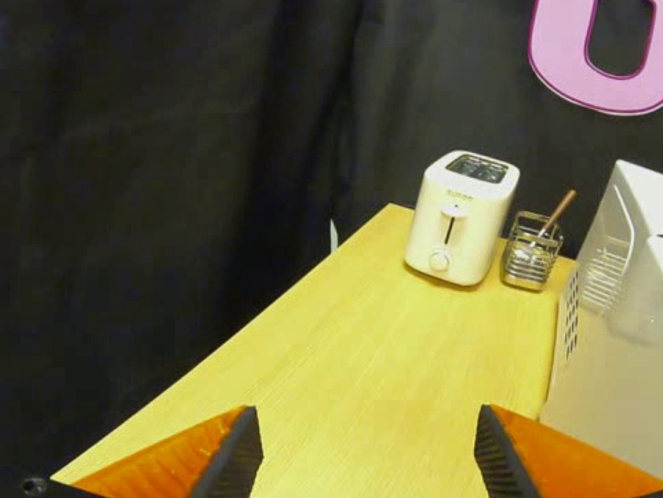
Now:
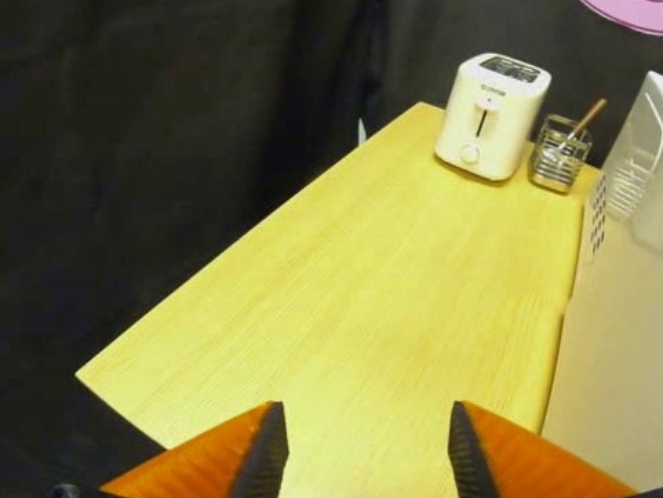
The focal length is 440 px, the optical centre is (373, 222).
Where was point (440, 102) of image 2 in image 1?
[409, 205]
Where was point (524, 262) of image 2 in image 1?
[499, 369]
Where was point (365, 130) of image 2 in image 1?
[338, 234]
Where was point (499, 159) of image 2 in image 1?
[469, 264]
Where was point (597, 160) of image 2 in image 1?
[571, 252]
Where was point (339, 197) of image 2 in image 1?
[308, 312]
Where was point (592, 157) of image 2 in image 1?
[565, 250]
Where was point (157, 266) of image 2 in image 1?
[129, 374]
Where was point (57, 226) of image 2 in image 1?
[27, 335]
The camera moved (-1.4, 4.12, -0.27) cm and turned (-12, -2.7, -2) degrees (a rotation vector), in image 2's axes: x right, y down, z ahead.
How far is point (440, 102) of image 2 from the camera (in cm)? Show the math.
Match in image 1: (409, 205)
Lens distortion: too large to triangulate
Estimated depth ≈ 85.6 cm
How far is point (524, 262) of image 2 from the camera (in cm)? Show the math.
Match in image 1: (499, 369)
Lens distortion: too large to triangulate
Estimated depth ≈ 47.8 cm
